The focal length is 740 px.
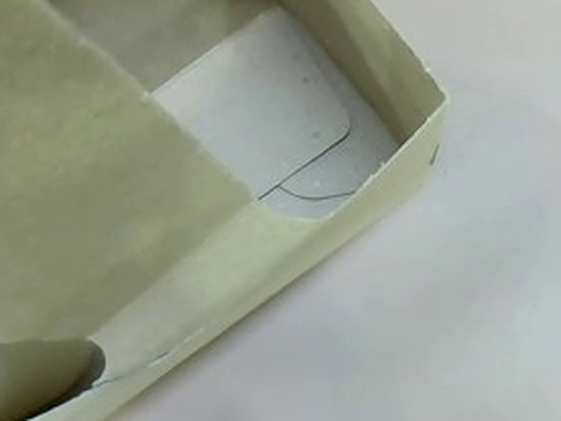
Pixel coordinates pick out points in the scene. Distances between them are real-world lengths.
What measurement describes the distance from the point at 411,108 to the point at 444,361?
8.1 cm

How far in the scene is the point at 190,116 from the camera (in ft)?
0.849

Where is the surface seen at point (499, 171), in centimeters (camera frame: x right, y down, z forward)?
(7.2, -1.4, 23.8)

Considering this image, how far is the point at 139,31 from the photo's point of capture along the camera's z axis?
22.7 cm

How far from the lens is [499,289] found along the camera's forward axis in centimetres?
23.1

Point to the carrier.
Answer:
(332, 226)

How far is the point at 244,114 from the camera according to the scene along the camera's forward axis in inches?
10.04

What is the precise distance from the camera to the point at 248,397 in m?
0.238

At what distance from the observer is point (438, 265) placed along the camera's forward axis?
9.28 inches

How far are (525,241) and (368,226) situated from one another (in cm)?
5.2

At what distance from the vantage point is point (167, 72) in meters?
0.259

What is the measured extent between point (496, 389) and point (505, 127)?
8.7cm

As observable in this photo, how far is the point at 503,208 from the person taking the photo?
23.5cm

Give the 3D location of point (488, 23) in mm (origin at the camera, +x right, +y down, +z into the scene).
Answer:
(72, -67, 247)
